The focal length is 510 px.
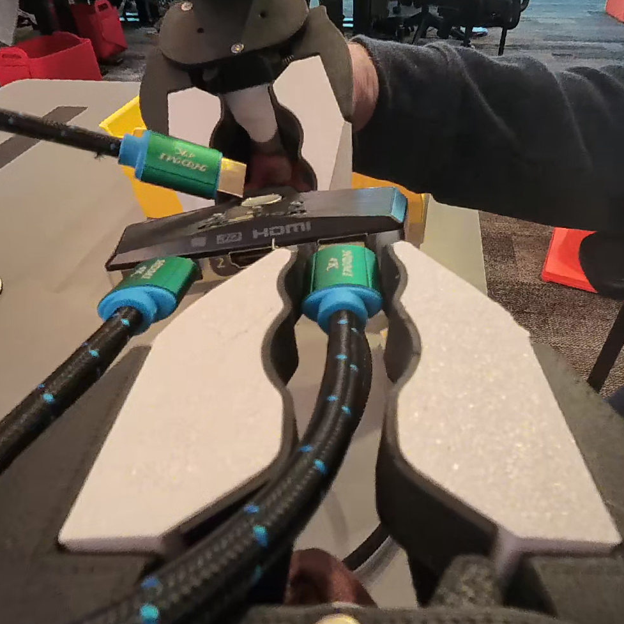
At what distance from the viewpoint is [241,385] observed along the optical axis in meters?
0.09

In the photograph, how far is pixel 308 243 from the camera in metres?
0.15

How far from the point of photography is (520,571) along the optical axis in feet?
0.20

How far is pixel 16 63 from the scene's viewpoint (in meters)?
2.51

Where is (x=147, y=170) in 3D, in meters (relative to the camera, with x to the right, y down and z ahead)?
(-0.053, -0.047, 0.171)

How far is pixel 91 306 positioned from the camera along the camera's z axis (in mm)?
441

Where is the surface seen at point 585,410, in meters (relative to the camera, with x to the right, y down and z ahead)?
(0.042, 0.015, 0.078)

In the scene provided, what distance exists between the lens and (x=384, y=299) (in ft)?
0.41

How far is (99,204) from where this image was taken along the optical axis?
22.30 inches

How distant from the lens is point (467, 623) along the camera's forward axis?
5.1cm

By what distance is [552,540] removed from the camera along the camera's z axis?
62 millimetres

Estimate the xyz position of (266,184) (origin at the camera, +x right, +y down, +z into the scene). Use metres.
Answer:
(-0.023, -0.068, 0.272)
